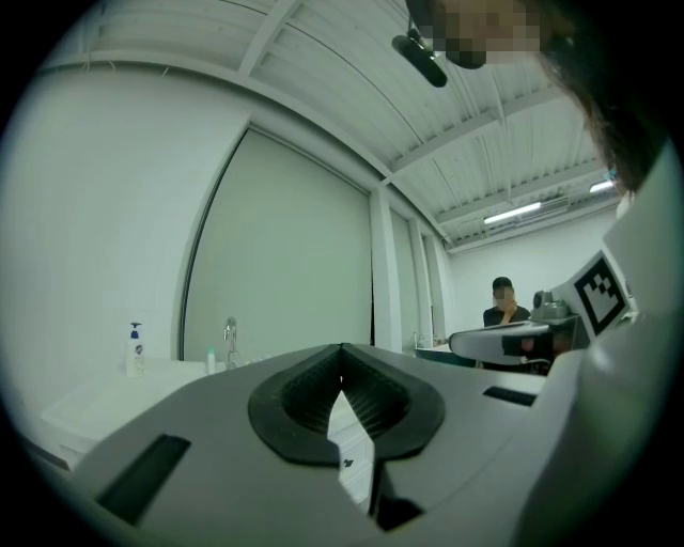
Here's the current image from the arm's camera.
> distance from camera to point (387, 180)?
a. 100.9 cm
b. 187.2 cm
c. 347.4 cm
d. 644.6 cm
b.
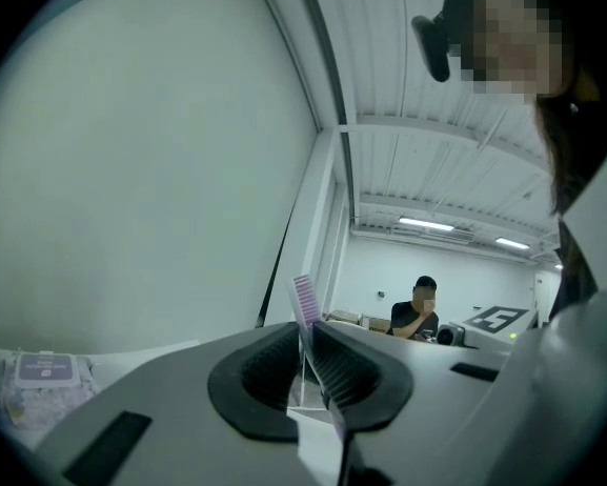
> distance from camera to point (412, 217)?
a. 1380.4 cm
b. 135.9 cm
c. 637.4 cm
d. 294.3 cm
d.
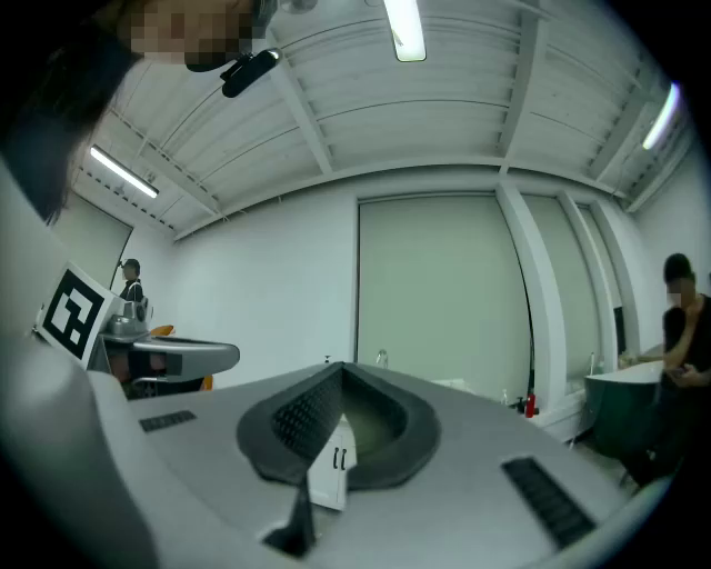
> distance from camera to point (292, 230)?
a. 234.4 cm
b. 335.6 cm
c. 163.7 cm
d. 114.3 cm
c.
